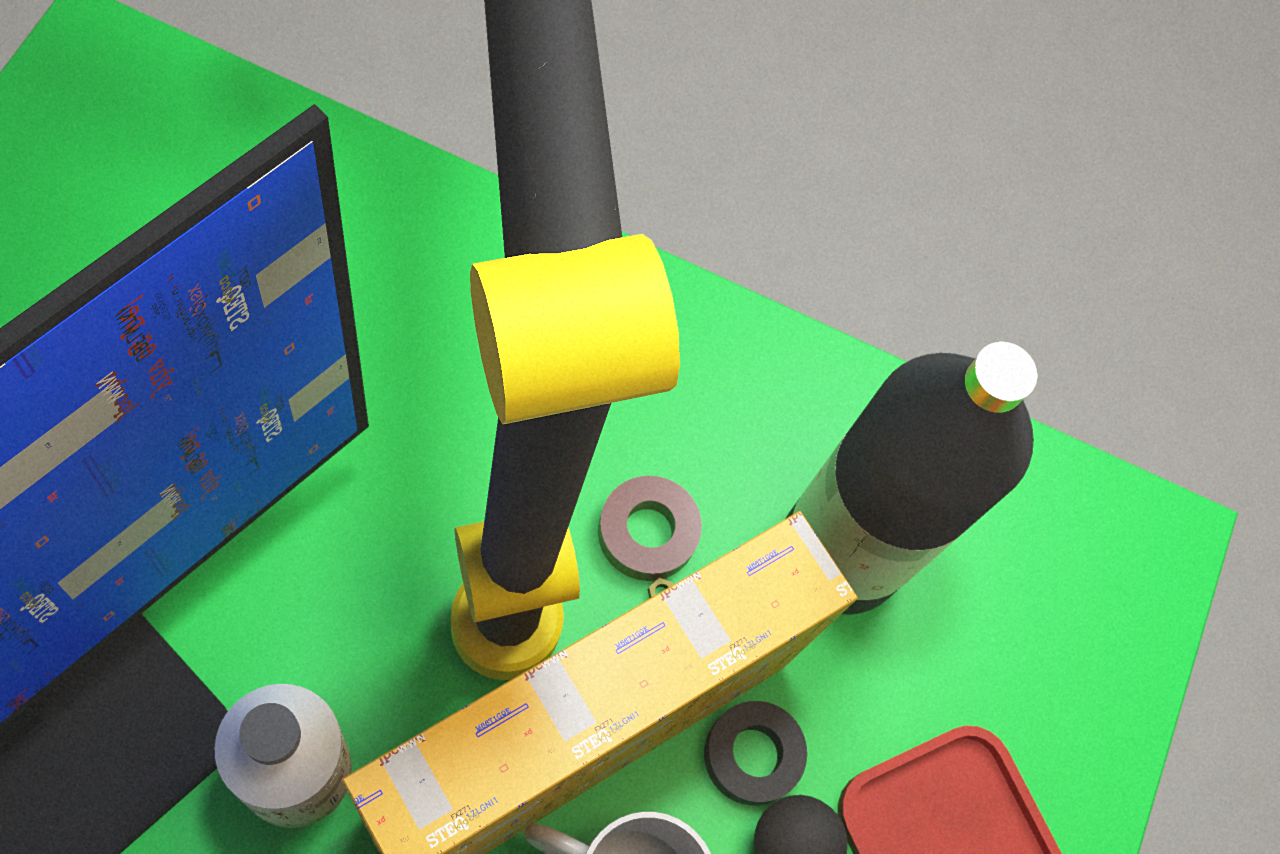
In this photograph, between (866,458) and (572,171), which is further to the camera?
(866,458)

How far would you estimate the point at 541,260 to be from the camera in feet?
1.541

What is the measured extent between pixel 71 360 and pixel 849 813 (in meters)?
0.560

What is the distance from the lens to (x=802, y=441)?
3.329 feet

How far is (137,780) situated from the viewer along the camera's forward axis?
2.863 ft

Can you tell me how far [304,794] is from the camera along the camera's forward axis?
0.789 metres

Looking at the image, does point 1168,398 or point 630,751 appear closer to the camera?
point 630,751

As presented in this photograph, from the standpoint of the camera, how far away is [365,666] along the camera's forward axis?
923mm

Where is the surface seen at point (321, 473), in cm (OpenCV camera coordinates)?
(-20.9, 3.1, 96.4)

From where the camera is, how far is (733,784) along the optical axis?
906 mm

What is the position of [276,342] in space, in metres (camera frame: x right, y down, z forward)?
(-0.173, -0.040, 0.698)

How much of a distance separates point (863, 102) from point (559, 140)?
1.523 metres

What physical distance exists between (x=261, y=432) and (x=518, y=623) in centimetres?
18.7

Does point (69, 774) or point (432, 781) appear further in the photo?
point (69, 774)

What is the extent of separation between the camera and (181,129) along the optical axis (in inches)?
40.96

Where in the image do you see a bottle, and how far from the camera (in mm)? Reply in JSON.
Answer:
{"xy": [283, 755], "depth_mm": 755}

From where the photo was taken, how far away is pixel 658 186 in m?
1.866

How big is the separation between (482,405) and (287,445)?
0.204m
